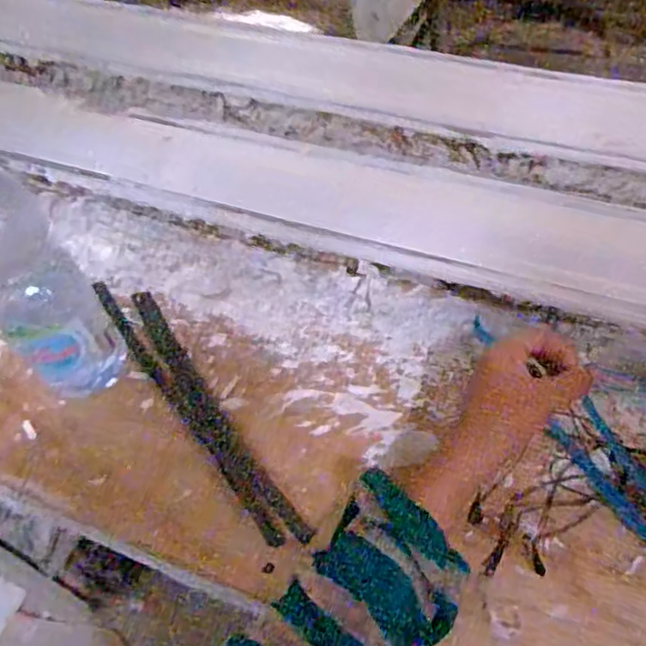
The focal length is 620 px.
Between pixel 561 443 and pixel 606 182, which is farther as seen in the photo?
pixel 606 182

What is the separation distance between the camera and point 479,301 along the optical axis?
538mm

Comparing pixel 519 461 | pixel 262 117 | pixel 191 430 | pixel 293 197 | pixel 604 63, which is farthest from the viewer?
pixel 604 63

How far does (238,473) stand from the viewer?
480 mm

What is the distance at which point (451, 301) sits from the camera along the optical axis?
548 millimetres

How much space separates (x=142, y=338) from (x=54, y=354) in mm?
95

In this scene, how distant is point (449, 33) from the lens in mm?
1467

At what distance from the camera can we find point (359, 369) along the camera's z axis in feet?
1.722

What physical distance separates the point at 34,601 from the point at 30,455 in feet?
3.138

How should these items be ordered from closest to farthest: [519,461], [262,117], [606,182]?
[519,461]
[606,182]
[262,117]

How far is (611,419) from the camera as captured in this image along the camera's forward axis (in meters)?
0.455

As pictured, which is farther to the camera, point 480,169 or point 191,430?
point 480,169

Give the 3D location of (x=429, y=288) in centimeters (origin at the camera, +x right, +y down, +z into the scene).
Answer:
(9.8, -3.1, 56.1)

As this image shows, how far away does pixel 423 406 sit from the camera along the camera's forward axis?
489 millimetres

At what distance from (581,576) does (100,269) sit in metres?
0.494

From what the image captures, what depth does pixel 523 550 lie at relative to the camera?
0.406m

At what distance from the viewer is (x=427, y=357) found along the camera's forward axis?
0.518m

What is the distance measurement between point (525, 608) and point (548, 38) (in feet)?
4.478

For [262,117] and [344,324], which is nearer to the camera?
[344,324]

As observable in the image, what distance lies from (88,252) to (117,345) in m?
0.141

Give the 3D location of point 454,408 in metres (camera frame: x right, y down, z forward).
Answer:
(0.104, 0.067, 0.480)

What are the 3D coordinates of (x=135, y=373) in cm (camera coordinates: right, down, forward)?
(-15.6, 4.3, 55.4)
